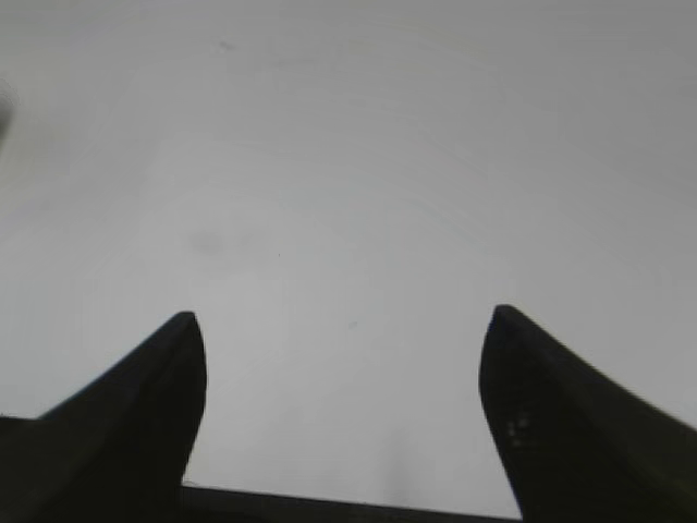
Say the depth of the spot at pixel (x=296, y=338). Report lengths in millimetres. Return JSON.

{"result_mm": 295}

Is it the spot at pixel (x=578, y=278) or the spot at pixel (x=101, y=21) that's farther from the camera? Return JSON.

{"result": "spot at pixel (x=101, y=21)"}

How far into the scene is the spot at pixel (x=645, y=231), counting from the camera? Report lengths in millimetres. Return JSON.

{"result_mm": 315}

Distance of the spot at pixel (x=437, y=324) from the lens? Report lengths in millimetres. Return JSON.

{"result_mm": 296}

